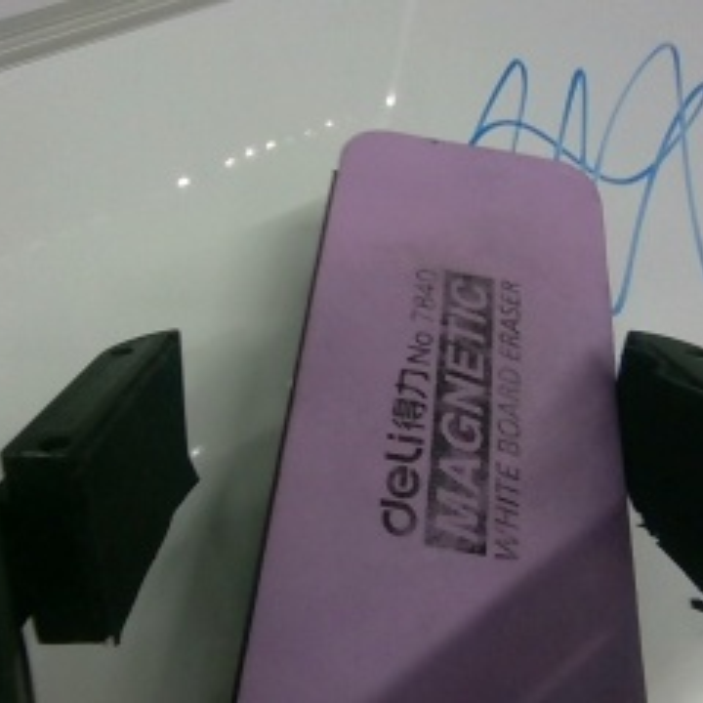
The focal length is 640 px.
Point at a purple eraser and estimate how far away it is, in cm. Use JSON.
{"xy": [446, 581], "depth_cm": 7.8}
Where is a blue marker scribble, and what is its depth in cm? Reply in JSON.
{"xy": [514, 80], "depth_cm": 17.8}
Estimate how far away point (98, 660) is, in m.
0.101
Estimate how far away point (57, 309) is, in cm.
13.0
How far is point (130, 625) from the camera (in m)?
0.104
